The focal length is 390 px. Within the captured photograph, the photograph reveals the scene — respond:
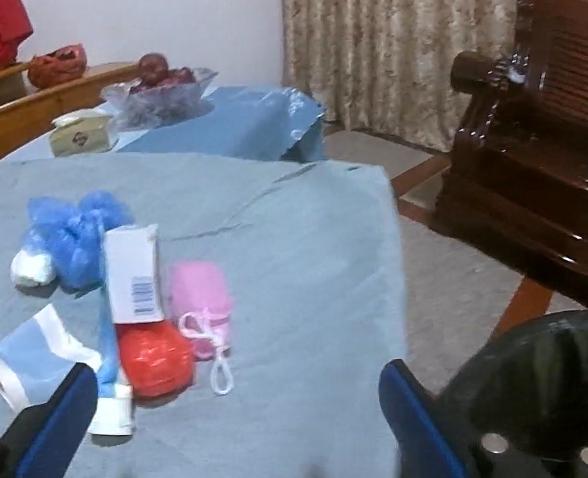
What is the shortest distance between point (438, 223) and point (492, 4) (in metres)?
1.196

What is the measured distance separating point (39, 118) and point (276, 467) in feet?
4.684

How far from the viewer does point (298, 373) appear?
0.776 ft

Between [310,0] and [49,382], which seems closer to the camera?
[49,382]

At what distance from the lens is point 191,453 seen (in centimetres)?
18.8

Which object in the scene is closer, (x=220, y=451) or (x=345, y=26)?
(x=220, y=451)

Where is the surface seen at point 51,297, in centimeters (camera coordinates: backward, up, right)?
(-29.9, -5.2, -21.8)

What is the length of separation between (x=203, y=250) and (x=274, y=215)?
0.089 metres

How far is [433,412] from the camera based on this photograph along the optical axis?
84 mm

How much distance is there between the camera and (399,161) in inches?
74.77

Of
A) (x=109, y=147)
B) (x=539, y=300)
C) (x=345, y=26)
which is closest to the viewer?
(x=109, y=147)

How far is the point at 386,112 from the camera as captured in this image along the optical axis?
85.70 inches

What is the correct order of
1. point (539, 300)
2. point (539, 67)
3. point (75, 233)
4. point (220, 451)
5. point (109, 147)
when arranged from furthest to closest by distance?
point (539, 67), point (539, 300), point (109, 147), point (75, 233), point (220, 451)

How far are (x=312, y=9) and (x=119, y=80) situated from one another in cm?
144.2

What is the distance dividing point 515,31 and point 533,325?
1.622m

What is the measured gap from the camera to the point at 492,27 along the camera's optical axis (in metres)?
1.527

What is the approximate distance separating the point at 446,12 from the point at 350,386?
209.4 cm

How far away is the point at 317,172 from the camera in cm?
49.0

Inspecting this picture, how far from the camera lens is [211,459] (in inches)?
7.31

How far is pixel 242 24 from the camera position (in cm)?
214.3

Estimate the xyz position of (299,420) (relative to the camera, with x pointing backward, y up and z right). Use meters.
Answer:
(-0.205, -0.103, 0.005)

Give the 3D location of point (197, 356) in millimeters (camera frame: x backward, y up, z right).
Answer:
(-241, -77, -62)

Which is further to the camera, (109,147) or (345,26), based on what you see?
(345,26)
